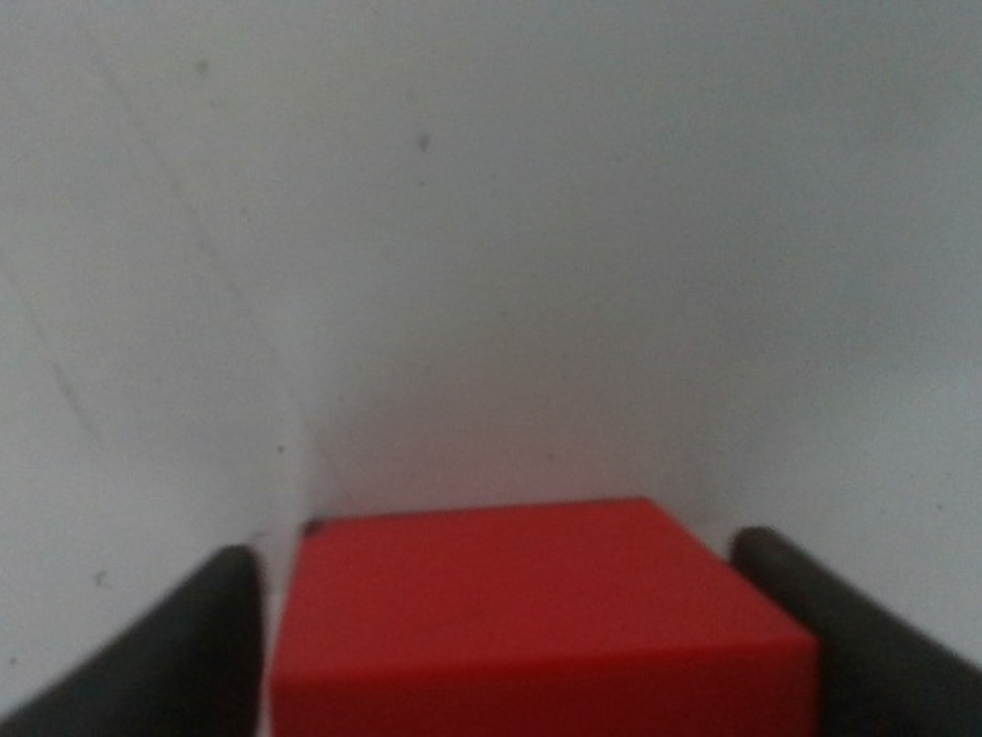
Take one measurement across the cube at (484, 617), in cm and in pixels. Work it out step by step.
Physical span ≈ 5.4 cm
Endpoints: (283, 617), (790, 617)
Span in pixels = 790 - 283 = 507 px
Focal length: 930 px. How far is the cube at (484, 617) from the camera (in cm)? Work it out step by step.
Distance from the camera = focal length · physical span / span in pixels = 930 · 5.4 / 507 = 9.9 cm
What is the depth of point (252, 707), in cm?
10.9
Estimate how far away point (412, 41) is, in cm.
13.1
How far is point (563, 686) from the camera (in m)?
0.09
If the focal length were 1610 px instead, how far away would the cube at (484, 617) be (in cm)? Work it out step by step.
Distance from the camera = focal length · physical span / span in pixels = 1610 · 5.4 / 507 = 17.1 cm
